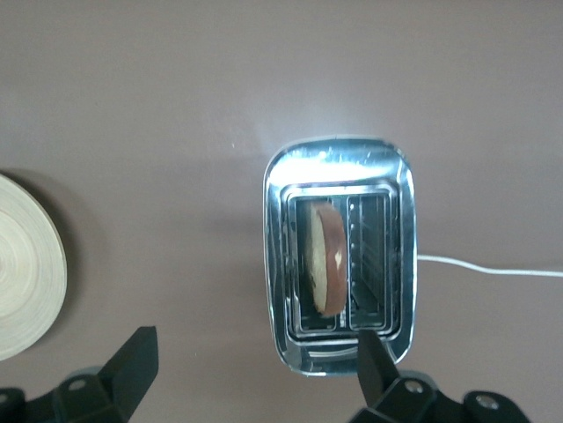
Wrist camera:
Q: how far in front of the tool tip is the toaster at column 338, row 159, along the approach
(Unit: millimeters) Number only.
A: 179
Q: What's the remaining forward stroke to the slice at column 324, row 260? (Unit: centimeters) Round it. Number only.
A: 14
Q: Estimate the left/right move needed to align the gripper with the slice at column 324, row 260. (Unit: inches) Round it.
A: right: 2
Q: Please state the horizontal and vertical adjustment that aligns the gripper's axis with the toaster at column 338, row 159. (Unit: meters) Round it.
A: right: 0.07, up: 0.09
